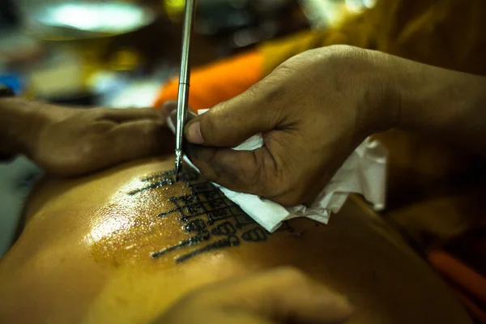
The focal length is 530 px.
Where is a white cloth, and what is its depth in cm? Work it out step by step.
Pixel: (330, 198)
Edge pixels: (229, 198), (385, 177)
Size in pixels = sqrt((385 - 229)^2 + (198 - 177)^2) = 157 px
Actual size ≈ 10.5 cm
Depth = focal length * actual size / size in pixels = 530 * 10.5 / 157 = 35.4 cm
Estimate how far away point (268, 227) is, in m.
0.314
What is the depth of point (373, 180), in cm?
38.0
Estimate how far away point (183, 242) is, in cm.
30.6
